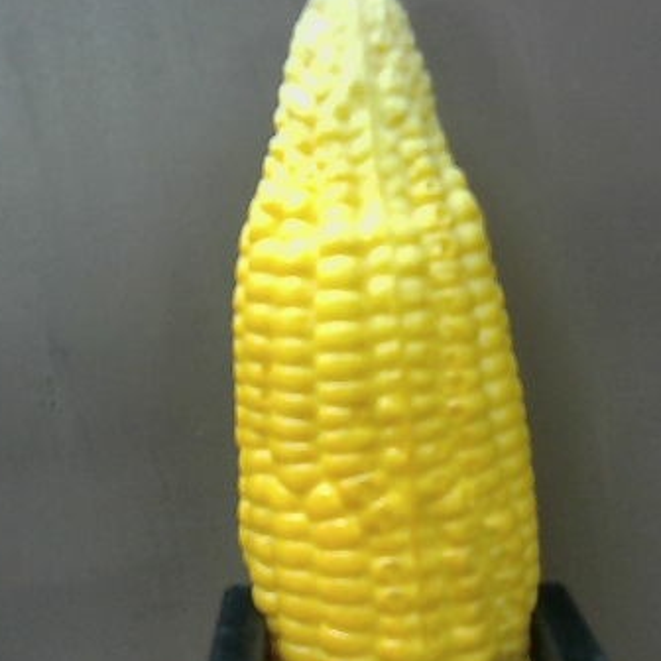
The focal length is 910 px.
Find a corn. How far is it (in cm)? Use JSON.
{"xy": [384, 455], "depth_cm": 12.2}
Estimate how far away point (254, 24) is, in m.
0.154
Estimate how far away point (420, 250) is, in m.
0.122
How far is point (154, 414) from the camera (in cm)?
17.3
